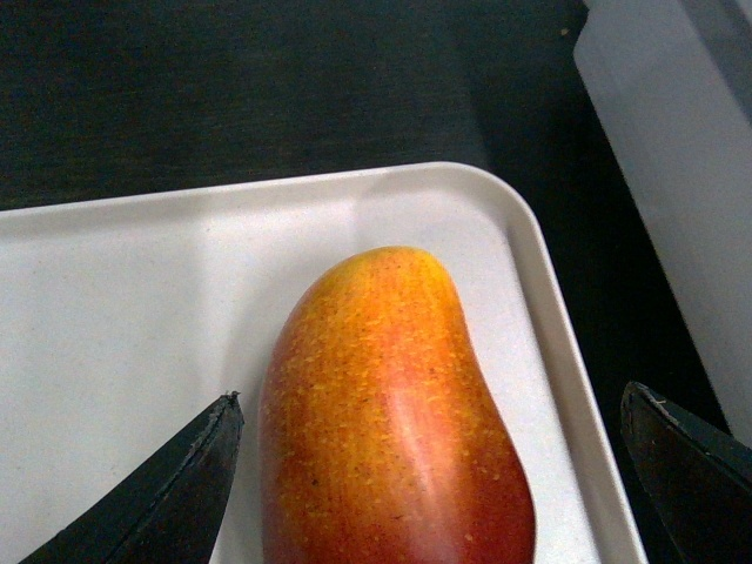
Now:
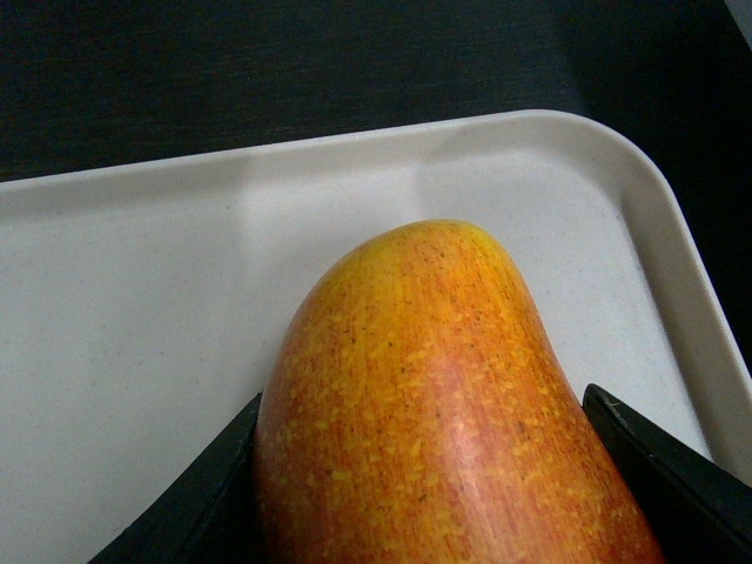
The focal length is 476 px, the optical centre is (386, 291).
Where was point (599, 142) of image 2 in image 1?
[491, 186]
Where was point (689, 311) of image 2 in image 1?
[549, 310]
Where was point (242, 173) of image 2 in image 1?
[221, 204]
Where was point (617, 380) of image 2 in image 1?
[497, 360]
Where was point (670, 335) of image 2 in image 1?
[538, 328]
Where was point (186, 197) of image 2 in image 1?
[177, 222]
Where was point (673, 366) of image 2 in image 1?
[539, 350]
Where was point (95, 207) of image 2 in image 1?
[105, 228]
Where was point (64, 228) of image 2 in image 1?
[78, 244]
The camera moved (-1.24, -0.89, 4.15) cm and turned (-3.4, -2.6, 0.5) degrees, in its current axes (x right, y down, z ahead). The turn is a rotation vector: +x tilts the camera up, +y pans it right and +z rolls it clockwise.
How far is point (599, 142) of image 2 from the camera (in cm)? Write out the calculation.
Match in image 1: (491, 186)
Lens distortion: small
Corrected for the turn = (491, 186) rotated by (3.4, 2.6, -0.5) degrees = (515, 154)
Shift in x = 515 - 599 = -84 px
Pixels from centre = 515 - 386 = 129 px
Depth = (focal length * move right - pixels from centre * move ahead) / shift = (476 * (-1.24) - 129 * 4.15) / (-84) = (-590.24 - 535.35) / (-84) = -1125.59 / (-84) = 13.4 cm
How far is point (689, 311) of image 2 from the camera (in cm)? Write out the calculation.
Match in image 1: (549, 310)
Lens distortion: small
Corrected for the turn = (549, 310) rotated by (3.4, 2.6, -0.5) degrees = (573, 280)
Shift in x = 573 - 689 = -116 px
Pixels from centre = 573 - 386 = 187 px
Depth = (focal length * move right - pixels from centre * move ahead) / shift = (476 * (-1.24) - 187 * 4.15) / (-116) = (-590.24 - 776.05) / (-116) = -1366.29 / (-116) = 11.8 cm
